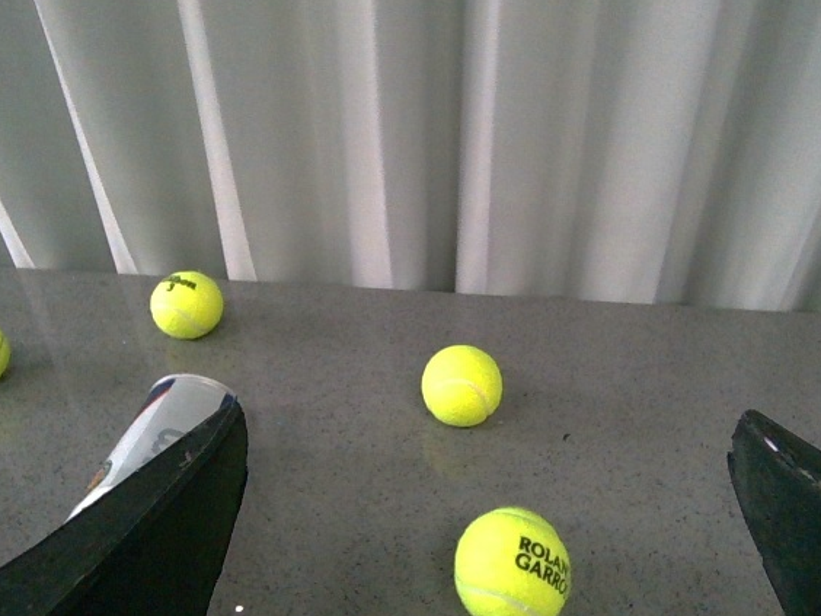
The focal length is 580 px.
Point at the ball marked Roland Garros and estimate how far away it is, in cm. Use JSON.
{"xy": [514, 570], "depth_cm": 30.3}
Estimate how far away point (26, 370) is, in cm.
55.2
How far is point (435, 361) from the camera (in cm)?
48.2
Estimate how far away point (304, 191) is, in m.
0.661
